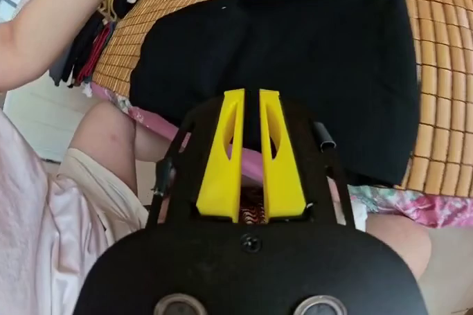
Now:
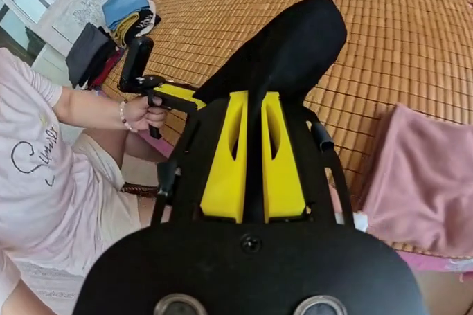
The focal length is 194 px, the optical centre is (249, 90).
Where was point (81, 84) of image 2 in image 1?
[65, 79]
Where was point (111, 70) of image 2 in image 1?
[102, 52]
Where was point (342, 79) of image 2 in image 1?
out of view
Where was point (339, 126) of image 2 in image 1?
out of view
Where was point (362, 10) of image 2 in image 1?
out of view
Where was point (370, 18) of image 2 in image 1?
out of view
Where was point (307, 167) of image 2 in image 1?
on the gripper
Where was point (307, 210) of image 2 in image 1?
on the gripper
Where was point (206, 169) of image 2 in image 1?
on the gripper
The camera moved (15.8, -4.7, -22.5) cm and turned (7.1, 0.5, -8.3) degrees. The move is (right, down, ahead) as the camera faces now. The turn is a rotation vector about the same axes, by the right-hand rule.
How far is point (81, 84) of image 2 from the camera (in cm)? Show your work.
Same point in image 1: (65, 79)
Lens distortion: too large to triangulate
Depth by eye ≈ 75.9 cm
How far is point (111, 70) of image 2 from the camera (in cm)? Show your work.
Same point in image 1: (102, 52)
Lens distortion: too large to triangulate
Depth by eye ≈ 85.3 cm
